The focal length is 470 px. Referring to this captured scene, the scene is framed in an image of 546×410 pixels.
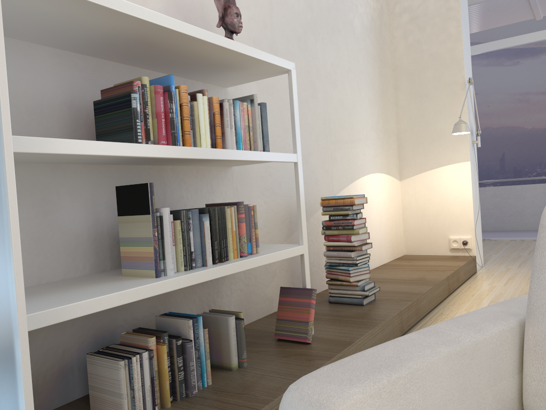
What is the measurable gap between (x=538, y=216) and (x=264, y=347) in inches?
268

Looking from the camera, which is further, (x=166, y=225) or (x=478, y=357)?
(x=166, y=225)

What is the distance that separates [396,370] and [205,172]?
1820 millimetres

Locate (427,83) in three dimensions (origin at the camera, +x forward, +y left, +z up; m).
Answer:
(4.79, -1.57, 1.23)

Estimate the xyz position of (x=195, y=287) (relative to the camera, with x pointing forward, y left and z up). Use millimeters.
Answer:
(2390, 392, -416)

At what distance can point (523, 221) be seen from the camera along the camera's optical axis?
7.68m

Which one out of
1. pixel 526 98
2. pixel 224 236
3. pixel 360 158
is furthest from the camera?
pixel 526 98

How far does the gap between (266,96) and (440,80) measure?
2.49 m

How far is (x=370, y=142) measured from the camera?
4390 millimetres

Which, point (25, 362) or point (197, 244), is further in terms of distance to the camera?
point (197, 244)

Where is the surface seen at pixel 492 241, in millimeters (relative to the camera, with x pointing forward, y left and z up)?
(6915, -3209, -526)

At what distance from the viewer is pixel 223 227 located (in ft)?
6.49

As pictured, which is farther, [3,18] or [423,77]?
[423,77]

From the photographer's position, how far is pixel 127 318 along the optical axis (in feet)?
6.69

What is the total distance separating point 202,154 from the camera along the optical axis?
1805 millimetres

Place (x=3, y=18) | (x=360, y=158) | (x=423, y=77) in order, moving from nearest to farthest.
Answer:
(x=3, y=18) < (x=360, y=158) < (x=423, y=77)

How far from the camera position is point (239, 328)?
2025 millimetres

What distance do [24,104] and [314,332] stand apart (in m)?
1.70

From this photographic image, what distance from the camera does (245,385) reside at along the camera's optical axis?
6.04 ft

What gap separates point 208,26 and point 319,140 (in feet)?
4.29

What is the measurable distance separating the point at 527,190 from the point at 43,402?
25.5ft

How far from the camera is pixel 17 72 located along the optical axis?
169 centimetres

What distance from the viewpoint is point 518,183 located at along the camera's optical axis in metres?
11.4
